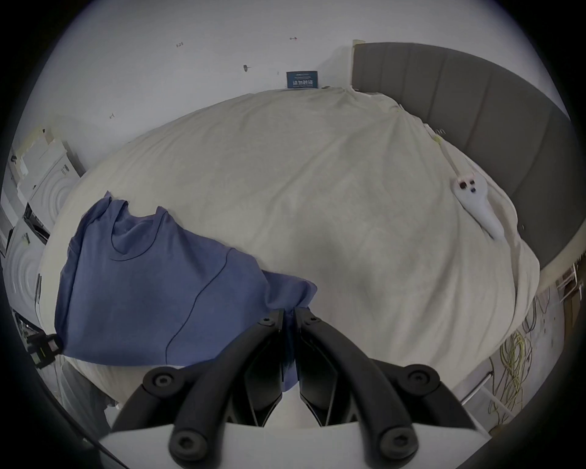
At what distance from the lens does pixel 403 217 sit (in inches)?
7.50

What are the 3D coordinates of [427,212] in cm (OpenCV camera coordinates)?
(18.4, -3.0, 19.1)

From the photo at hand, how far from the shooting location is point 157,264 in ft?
0.57

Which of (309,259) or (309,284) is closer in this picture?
(309,284)

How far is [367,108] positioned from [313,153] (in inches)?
14.17

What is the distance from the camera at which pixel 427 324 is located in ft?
0.39

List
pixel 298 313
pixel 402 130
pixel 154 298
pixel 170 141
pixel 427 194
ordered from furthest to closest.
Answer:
pixel 170 141 > pixel 402 130 > pixel 427 194 > pixel 154 298 > pixel 298 313

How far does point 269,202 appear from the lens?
0.22m

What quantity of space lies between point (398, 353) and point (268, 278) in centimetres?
14.0

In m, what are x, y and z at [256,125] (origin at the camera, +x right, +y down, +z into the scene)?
(-0.091, -0.273, 0.373)

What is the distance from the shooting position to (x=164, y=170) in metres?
0.30

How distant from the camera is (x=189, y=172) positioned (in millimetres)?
281

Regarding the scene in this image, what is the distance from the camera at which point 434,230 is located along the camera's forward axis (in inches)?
6.90

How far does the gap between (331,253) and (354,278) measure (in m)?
0.04

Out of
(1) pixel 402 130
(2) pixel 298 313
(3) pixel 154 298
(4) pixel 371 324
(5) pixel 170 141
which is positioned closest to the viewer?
(2) pixel 298 313

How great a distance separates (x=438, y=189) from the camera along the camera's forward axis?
0.698ft

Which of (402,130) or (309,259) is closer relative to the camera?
(309,259)

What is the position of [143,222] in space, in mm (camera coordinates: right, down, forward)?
(-227, -20, 199)

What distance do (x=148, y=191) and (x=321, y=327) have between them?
15.31 inches

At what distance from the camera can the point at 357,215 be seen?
7.79 inches

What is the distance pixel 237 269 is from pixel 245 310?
4.2 centimetres

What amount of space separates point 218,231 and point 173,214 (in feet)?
0.33

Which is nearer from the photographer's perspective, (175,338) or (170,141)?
(175,338)
